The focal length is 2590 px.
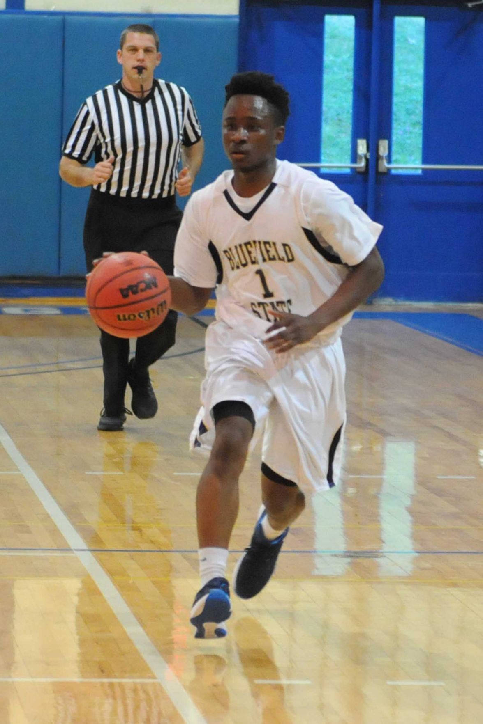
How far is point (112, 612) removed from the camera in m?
7.78

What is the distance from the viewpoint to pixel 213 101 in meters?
23.5

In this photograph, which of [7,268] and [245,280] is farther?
[7,268]

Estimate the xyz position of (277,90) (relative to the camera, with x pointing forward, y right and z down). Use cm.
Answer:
(759, 11, -80)

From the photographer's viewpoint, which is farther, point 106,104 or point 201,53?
point 201,53

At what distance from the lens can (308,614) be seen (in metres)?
7.85

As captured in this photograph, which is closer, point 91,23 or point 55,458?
point 55,458

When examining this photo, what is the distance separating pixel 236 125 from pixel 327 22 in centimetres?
1635

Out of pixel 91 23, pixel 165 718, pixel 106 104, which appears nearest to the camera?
pixel 165 718

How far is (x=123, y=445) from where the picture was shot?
1262cm

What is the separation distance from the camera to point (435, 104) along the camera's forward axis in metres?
23.9

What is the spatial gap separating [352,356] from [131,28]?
556 centimetres

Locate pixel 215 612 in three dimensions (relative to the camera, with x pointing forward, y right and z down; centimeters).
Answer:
(695, -7, 67)

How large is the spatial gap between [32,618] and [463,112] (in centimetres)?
1689

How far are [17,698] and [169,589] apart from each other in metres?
1.86

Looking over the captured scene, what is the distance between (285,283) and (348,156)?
54.3 feet

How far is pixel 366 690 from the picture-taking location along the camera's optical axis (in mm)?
6672

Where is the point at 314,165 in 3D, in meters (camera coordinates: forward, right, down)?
(23.84, 0.67, -1.81)

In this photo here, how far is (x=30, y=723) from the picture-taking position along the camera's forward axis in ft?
20.0

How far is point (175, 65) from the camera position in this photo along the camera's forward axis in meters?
23.4

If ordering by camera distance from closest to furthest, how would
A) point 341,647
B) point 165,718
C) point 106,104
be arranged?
point 165,718
point 341,647
point 106,104

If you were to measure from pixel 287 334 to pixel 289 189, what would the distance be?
55 centimetres

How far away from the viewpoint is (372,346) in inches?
744
